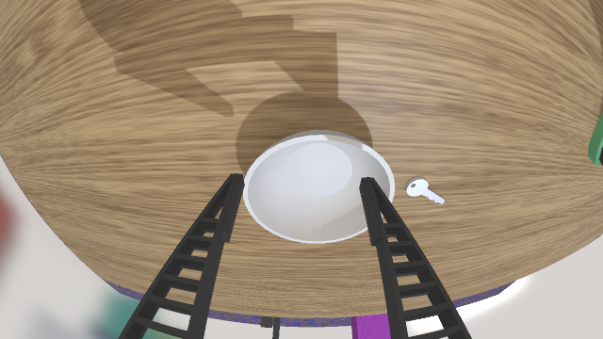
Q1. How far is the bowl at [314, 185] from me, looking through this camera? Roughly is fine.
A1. The camera is 17 cm from the bowl at [314, 185].

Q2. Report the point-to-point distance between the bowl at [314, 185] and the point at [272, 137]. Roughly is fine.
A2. Somewhere around 5 cm.

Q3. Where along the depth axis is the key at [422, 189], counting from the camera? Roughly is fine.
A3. Looks like 17 cm.

